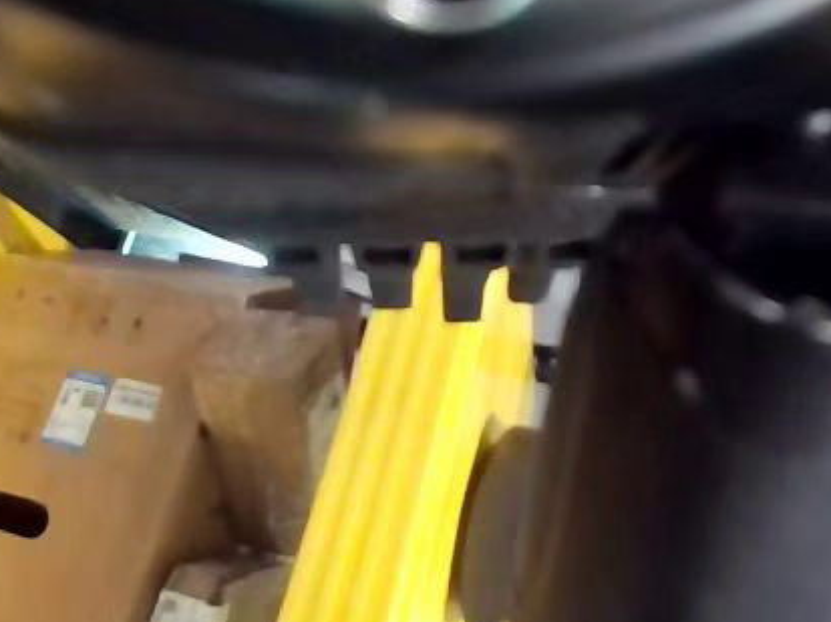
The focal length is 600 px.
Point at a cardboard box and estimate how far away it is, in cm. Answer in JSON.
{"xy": [270, 385], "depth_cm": 42.4}
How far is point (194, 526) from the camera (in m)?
0.463
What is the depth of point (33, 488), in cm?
47.9
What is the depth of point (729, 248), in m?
0.049
